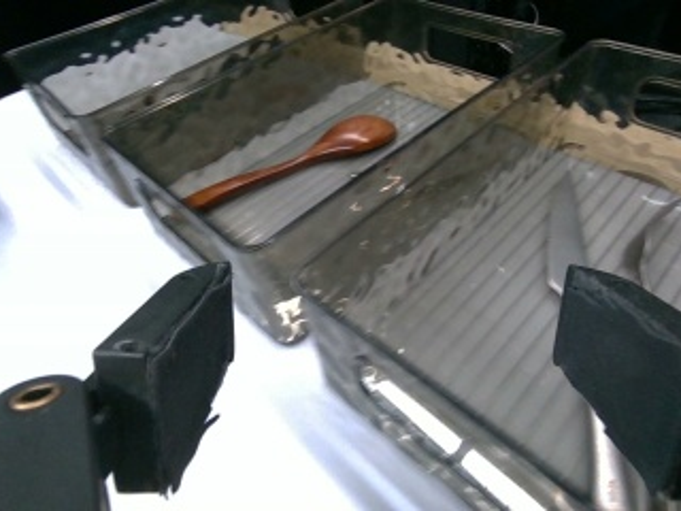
Query: What's the range from the camera to point (354, 484)? Tell me briefly.
Result: That's 19.3 centimeters.
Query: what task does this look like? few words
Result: sorting utensils into bins
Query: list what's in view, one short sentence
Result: Three see-through grey bins on a white surface, a wooden spoon, a metal knife, another metal utensil partly in view, and two black gripper fingers.
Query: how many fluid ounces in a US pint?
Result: A US pint is 16 US fluid ounces.
Query: Is point (373, 365) at a shallower depth than the knife at (567, 228)? True or false?
Result: true
Query: Checking: how far is point (394, 326) from my camera right now? Tell me briefly.
Result: Approximately 24.8 centimeters.
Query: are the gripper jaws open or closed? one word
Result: open
